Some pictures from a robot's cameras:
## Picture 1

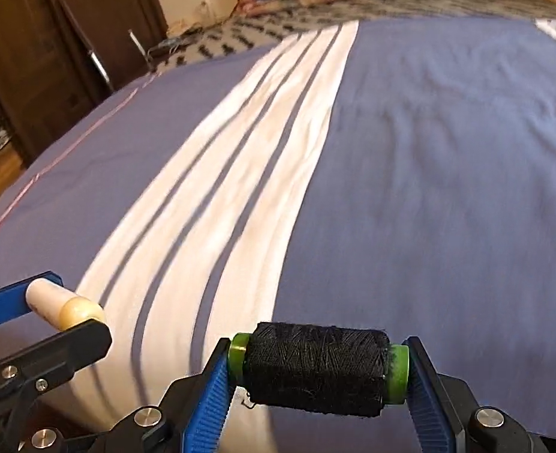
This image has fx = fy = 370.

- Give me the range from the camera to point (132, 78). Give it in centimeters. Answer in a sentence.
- Measured from the camera, point (132, 78) is 168.7 cm away.
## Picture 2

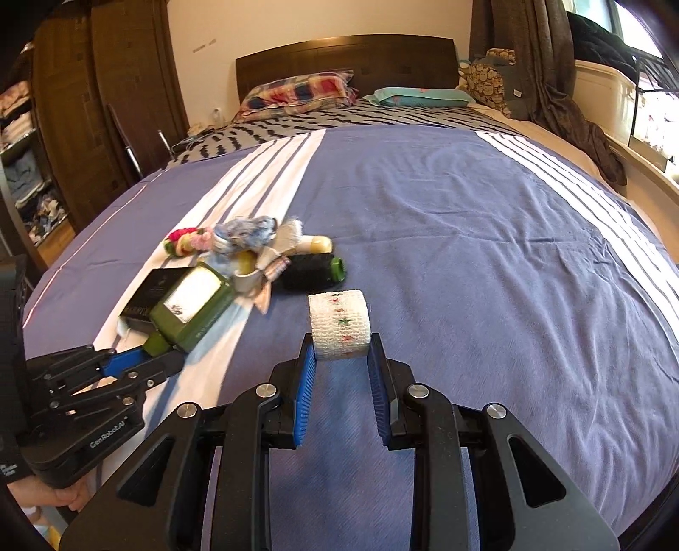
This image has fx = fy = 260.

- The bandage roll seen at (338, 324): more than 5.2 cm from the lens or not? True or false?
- true
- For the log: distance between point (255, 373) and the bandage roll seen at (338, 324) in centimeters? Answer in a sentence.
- The distance separating point (255, 373) and the bandage roll seen at (338, 324) is roughly 7.9 cm.
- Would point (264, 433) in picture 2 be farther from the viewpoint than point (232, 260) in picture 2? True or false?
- false
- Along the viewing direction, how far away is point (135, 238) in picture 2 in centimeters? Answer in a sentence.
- Along the camera's viewing axis, point (135, 238) in picture 2 is 34.9 cm out.
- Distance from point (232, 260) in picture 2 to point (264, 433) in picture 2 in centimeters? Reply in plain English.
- Straight-line distance, point (264, 433) in picture 2 to point (232, 260) in picture 2: 16.2 cm.
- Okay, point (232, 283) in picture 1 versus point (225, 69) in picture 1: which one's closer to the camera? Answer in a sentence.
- Out of point (232, 283) in picture 1 and point (225, 69) in picture 1, closest to the camera is point (232, 283) in picture 1.
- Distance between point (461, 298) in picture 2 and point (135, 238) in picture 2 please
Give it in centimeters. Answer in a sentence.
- The Euclidean distance from point (461, 298) in picture 2 to point (135, 238) in picture 2 measures 48.5 cm.
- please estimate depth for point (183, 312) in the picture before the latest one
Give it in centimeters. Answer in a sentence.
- From the lens, point (183, 312) in the picture before the latest one is about 23.6 cm away.
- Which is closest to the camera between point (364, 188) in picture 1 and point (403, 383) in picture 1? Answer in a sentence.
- Of point (403, 383) in picture 1 and point (364, 188) in picture 1, the one nearer the lens is point (403, 383) in picture 1.
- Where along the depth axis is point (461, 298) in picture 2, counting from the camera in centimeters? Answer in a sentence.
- The depth at point (461, 298) in picture 2 is 17.4 cm.
